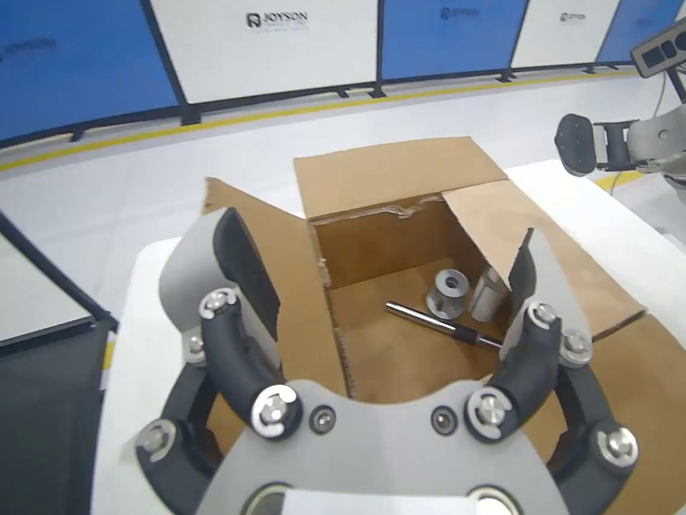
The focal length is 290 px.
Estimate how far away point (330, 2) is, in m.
1.98
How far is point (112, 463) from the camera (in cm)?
29.0
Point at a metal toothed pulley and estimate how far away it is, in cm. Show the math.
Pixel: (445, 299)
Endpoints: (433, 287), (464, 302)
Span in the image = √((464 - 433)² + (302 - 287)²) = 34 px
True span ≈ 4.9 cm
Distance = focal length × true span / span in the image = 290 × 4.9 / 34 = 41.8 cm
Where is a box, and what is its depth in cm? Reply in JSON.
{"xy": [394, 212], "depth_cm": 38.5}
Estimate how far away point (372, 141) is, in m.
1.98
